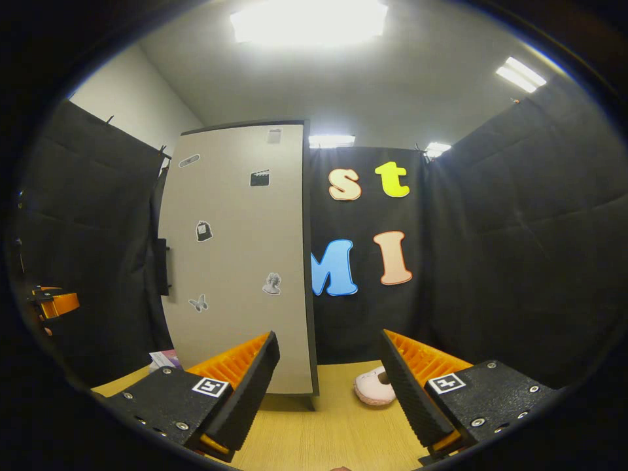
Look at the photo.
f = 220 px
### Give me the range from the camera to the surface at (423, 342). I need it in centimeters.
approx. 81.7 cm

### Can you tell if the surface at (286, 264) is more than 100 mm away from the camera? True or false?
true

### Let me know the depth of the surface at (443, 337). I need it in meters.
approx. 0.737 m

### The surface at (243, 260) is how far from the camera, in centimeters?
approx. 30.2 cm

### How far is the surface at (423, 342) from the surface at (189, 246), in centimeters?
approx. 108.8 cm

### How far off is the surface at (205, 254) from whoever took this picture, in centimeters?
approx. 30.1 cm

